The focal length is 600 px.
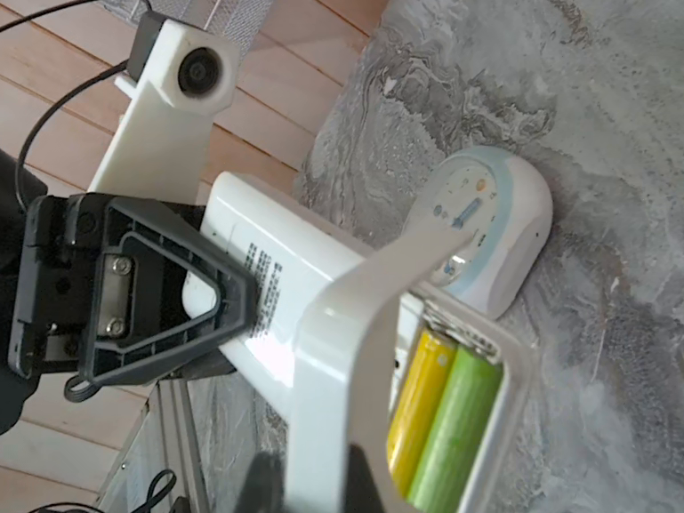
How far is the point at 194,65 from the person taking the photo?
0.245 m

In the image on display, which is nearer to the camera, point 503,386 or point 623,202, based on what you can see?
point 503,386

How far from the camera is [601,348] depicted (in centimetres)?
31.3

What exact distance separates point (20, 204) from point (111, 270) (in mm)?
71

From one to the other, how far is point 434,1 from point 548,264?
0.319 metres

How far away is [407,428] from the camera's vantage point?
0.495ft

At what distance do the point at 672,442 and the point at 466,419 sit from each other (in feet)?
0.566

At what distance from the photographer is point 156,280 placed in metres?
0.230

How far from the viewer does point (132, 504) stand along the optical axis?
734 mm

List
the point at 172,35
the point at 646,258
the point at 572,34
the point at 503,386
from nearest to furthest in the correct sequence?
the point at 503,386
the point at 172,35
the point at 646,258
the point at 572,34

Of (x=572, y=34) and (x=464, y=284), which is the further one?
(x=572, y=34)

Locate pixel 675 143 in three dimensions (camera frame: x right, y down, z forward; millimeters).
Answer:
(169, -57, 311)

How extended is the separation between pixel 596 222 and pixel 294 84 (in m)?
0.468

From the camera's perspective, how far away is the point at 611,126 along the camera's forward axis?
346 mm

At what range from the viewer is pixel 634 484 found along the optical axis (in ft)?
0.928

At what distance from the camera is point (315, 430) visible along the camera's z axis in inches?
3.22

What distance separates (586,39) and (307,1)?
1.300ft

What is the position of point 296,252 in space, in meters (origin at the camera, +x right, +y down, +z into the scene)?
(-0.015, -0.002, 0.183)

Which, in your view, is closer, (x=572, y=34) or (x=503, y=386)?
(x=503, y=386)

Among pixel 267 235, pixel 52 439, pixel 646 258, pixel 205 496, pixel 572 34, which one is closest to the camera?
pixel 267 235

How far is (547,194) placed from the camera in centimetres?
35.1

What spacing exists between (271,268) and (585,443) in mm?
192

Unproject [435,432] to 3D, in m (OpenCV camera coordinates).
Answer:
(0.021, 0.036, 0.148)
